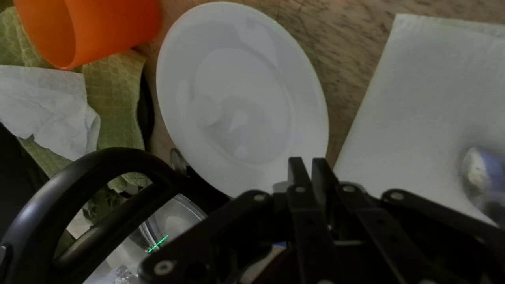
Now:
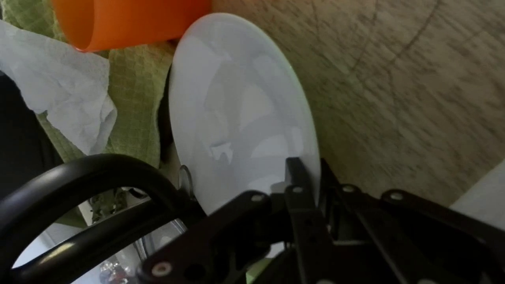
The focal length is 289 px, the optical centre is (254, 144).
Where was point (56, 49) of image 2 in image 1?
[31, 75]
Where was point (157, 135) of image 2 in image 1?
[139, 132]
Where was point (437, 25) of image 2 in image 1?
out of view
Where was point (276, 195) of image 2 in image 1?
on the gripper
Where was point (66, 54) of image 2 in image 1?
[42, 77]
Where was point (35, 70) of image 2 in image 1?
[15, 98]
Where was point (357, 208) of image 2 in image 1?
on the gripper
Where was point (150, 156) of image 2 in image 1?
hidden
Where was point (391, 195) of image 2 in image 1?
on the gripper
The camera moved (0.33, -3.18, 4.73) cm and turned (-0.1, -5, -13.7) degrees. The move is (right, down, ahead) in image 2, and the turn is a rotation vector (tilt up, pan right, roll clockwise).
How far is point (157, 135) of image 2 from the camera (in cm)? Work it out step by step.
In image 1: (139, 132)
Lens distortion: small
Without the rotation = (139, 132) rotated by (0.1, 5, 13.7) degrees = (173, 109)
Shift in y = 109 - 135 = -26 px
Pixels from centre = 109 - 144 = -35 px
Depth = (focal length · move down - pixels from centre · move ahead) / shift = (289 · (-3.18) - (-35) · 4.73) / (-26) = (-919.02 - (-165.55)) / (-26) = -753.47 / (-26) = 29.0 cm
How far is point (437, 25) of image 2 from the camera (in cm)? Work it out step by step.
In image 1: out of view, so can't triangulate
Estimated depth ≈ 12.0 cm
